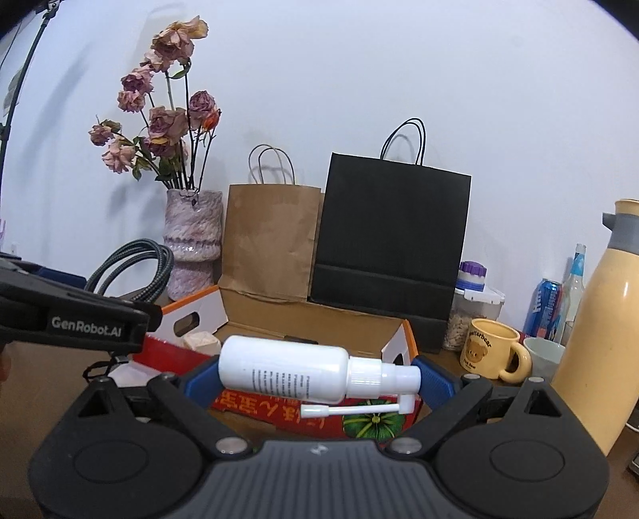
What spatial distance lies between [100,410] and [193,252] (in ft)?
1.801

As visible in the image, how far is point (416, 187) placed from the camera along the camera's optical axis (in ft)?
1.567

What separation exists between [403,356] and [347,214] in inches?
10.40

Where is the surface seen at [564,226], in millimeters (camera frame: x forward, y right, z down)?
(526, 590, -150)

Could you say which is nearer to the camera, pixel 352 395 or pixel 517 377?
pixel 352 395

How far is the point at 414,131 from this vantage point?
0.552 metres

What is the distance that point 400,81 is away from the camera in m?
0.524

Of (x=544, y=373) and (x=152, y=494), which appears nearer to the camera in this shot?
(x=152, y=494)

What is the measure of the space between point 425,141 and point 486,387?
61.0 centimetres

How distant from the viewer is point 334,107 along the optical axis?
566mm

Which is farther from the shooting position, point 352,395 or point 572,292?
point 572,292

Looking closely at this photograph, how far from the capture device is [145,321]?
0.119 m

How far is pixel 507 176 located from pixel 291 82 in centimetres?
53.6

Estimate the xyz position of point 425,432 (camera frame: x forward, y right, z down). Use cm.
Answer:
(6.1, 2.5, 3.4)

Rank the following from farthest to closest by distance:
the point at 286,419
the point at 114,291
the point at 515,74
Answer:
1. the point at 114,291
2. the point at 515,74
3. the point at 286,419

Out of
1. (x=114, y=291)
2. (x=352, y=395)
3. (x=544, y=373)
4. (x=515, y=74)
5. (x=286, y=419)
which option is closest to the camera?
(x=352, y=395)

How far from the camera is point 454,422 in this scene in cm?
6.4

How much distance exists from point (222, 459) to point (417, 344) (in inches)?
20.60

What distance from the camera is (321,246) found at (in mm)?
526

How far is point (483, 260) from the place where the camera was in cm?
58.9

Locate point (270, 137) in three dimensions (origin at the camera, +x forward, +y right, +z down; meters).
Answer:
(0.605, -0.114, -0.343)

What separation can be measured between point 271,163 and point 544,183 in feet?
2.107

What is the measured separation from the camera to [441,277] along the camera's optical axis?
49.6 centimetres
